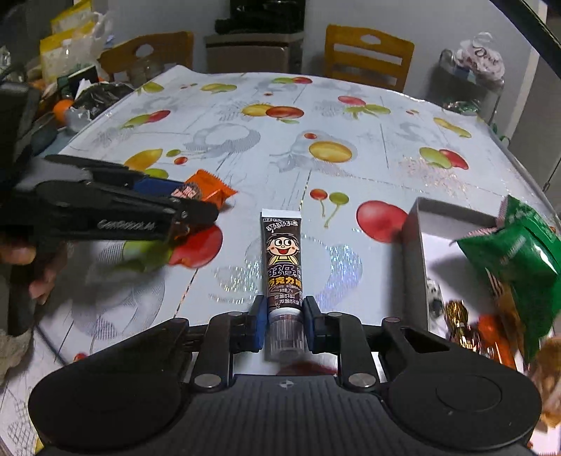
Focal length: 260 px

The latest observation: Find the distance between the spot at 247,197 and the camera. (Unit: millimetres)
248 millimetres or so.
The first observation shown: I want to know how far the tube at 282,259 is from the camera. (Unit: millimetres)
I'd estimate 159 millimetres.
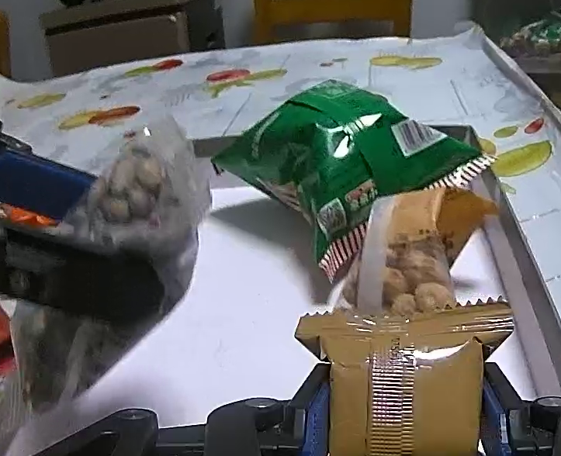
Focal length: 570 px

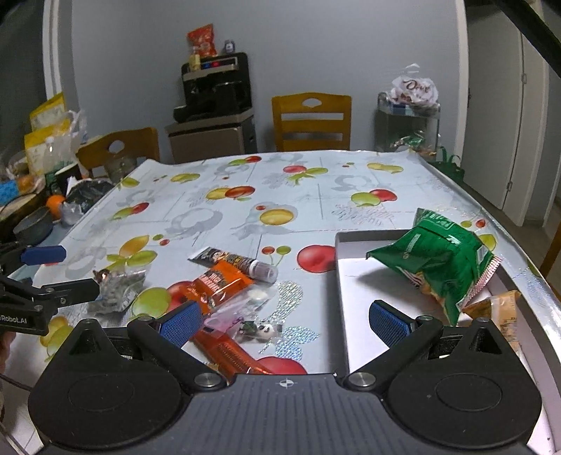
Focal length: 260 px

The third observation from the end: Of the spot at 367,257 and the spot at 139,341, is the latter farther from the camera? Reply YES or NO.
NO
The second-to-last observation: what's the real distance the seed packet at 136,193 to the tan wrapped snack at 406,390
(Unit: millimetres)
Close to 87 millimetres.
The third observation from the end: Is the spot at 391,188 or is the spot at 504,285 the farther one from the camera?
The spot at 391,188 is more distant.
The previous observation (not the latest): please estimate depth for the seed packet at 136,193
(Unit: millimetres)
155 millimetres from the camera.
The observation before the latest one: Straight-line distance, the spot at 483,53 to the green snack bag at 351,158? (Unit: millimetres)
Close to 441 millimetres.
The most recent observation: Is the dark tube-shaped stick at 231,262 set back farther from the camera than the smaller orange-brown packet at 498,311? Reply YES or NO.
YES
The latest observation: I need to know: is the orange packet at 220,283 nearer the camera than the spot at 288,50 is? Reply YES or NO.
YES
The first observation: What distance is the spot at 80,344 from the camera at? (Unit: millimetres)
Roughly 140 millimetres.
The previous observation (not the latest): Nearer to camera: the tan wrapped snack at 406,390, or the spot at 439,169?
The tan wrapped snack at 406,390 is closest.
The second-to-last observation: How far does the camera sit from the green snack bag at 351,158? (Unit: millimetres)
The camera is 274 millimetres from the green snack bag at 351,158.
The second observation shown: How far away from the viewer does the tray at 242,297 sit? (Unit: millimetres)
Close to 286 millimetres.
